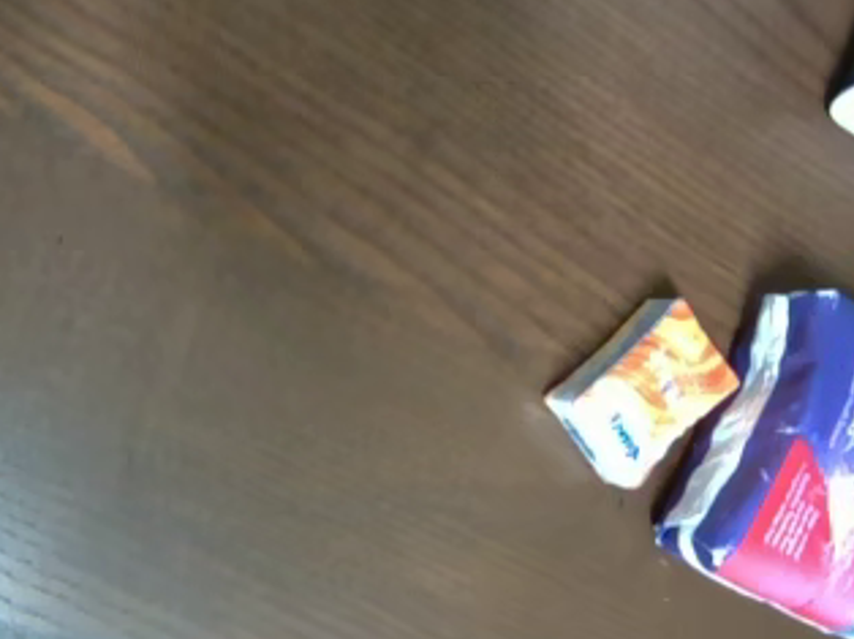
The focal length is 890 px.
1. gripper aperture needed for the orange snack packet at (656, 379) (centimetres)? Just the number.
5.0
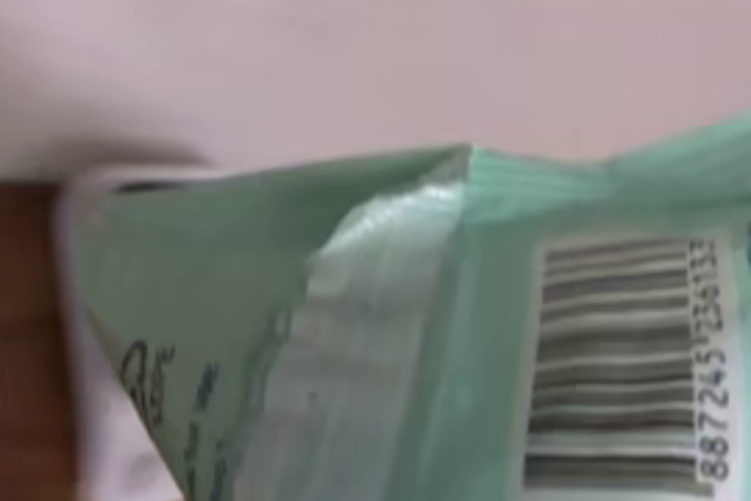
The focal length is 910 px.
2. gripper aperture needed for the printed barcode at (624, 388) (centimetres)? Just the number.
1.5
